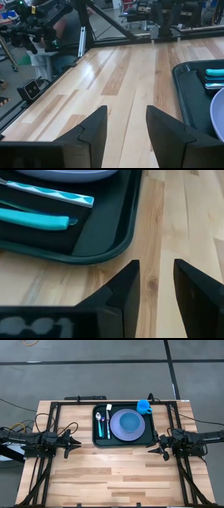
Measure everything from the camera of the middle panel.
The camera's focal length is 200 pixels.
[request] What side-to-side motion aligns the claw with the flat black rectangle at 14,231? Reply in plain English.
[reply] The off-center distance of the flat black rectangle at 14,231 from the gripper centerline is 5.8 inches left.
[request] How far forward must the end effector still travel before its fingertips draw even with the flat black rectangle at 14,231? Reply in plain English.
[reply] Along the tool axis, the flat black rectangle at 14,231 sits beyond the tool tip by 4.2 inches.
